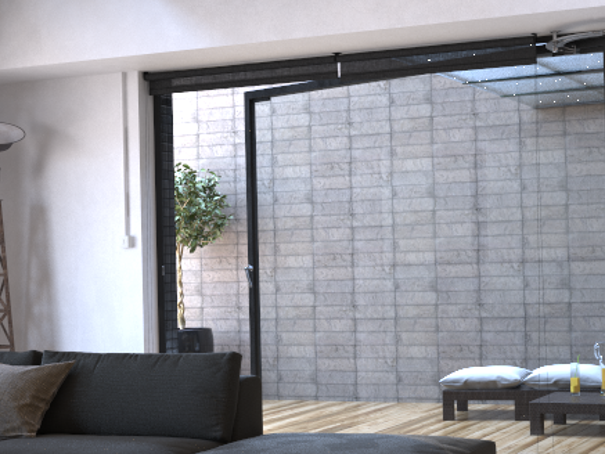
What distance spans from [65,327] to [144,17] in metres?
1.76

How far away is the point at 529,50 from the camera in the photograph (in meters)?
5.54

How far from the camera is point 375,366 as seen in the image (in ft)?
21.2

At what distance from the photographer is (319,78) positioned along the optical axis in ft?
19.8

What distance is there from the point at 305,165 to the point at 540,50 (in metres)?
1.65

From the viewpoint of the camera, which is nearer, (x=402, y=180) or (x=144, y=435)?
(x=144, y=435)

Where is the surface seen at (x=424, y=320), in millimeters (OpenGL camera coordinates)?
(622, -477, -6236)

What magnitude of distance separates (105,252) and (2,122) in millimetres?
885

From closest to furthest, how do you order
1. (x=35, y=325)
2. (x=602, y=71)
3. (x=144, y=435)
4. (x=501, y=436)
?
1. (x=144, y=435)
2. (x=602, y=71)
3. (x=501, y=436)
4. (x=35, y=325)

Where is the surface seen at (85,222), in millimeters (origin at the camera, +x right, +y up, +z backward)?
(-1134, 25, -6618)

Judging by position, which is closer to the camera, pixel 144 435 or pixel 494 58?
pixel 144 435

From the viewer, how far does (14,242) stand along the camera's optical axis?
22.4 ft

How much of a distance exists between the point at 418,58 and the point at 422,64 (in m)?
0.03

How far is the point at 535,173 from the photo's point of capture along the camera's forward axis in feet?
18.9

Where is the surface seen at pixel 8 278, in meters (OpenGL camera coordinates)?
(-1.58, -0.28, -6.85)

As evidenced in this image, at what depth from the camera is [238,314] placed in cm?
990

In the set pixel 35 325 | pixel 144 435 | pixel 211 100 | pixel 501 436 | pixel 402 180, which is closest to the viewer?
pixel 144 435

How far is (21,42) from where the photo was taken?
249 inches

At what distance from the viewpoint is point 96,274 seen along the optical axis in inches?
259

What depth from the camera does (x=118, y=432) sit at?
5.03m

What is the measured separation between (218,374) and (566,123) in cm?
202

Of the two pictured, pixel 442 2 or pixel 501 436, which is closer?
pixel 442 2

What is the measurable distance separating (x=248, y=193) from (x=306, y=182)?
1.50ft
